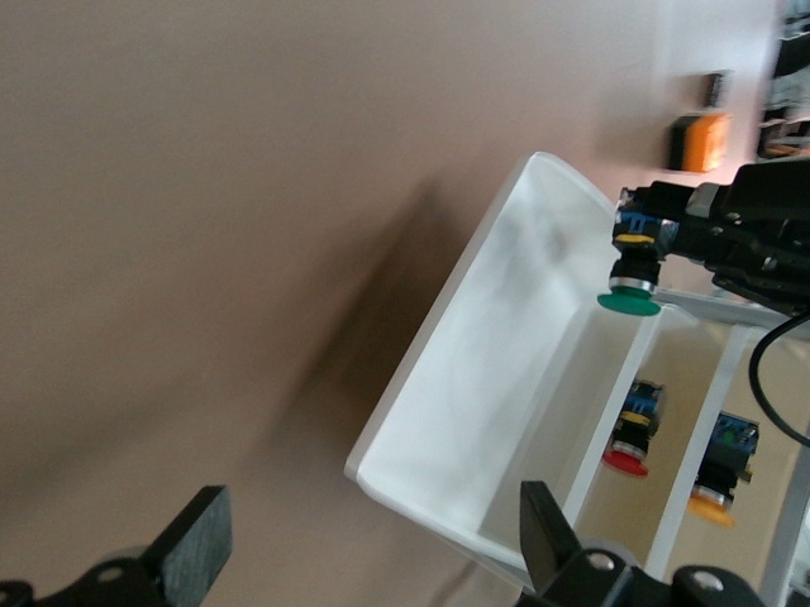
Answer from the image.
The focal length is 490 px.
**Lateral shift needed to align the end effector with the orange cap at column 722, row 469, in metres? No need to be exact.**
right: 0.25 m

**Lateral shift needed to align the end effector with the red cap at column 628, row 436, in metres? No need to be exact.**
right: 0.20 m

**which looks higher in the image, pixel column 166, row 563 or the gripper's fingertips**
the gripper's fingertips

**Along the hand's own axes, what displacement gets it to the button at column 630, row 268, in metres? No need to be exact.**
right: 0.17 m, up: 0.07 m, forward: 0.20 m

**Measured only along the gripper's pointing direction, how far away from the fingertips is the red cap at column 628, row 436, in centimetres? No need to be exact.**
about 25 cm

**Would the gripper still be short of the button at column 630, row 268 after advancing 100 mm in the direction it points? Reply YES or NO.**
YES

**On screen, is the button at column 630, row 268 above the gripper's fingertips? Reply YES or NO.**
YES

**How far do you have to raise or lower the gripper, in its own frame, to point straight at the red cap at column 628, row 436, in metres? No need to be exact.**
down: 0.07 m

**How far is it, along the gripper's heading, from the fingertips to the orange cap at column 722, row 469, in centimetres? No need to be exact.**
about 20 cm

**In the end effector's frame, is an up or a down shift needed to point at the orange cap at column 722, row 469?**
down

